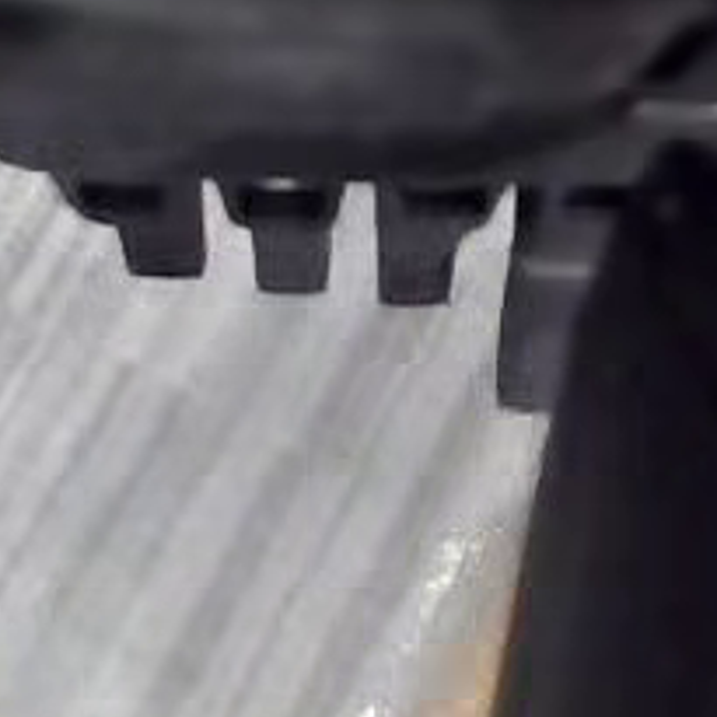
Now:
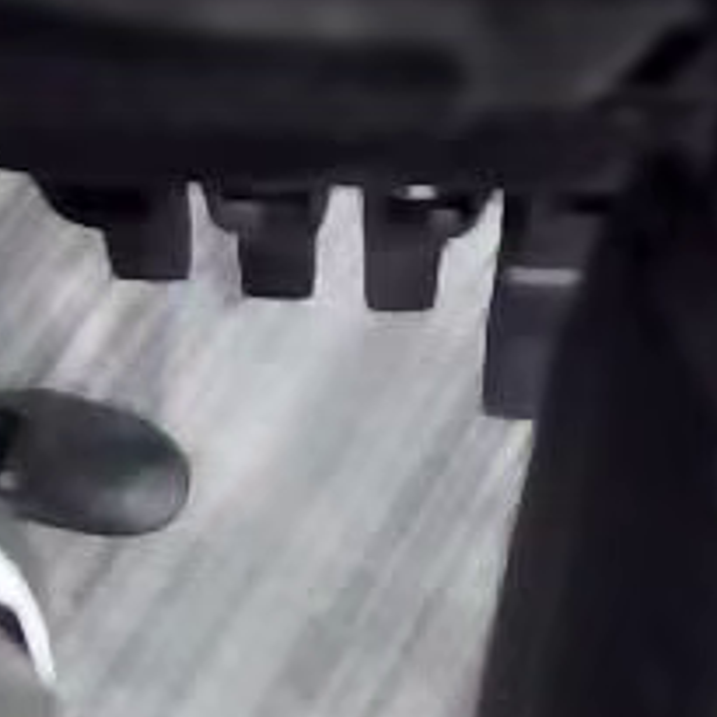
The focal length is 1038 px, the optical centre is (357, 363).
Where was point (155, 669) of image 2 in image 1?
[152, 482]
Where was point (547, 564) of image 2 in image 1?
on the gripper
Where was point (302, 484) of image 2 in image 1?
[265, 309]
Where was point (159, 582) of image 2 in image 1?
[147, 407]
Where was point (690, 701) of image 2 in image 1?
on the gripper
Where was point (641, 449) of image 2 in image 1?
on the gripper
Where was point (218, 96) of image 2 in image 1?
on the gripper
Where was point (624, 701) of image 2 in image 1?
on the gripper
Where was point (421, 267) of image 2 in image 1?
on the gripper
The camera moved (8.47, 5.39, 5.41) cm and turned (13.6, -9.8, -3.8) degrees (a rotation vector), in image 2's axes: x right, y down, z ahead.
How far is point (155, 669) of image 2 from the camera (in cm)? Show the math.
Same point in image 1: (152, 482)
Lens distortion: small
Without the rotation = (152, 482) rotated by (-13.6, 9.8, 3.8) degrees = (310, 730)
Disparity in x = 310 − 155 = 155 px
Pixels from centre = 310 − 357 = -47 px
Depth = (focal length × move right − pixels from centre × move ahead) / disparity = (1038 × 8.47 − (-47) × 5.41) / 155 = (8791.86 − (-254.27)) / 155 = 9046.13 / 155 = 58.4 cm
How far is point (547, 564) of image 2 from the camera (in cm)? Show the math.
Same point in image 1: it moves with the camera, so can't triangulate
Estimated depth ≈ 6.4 cm
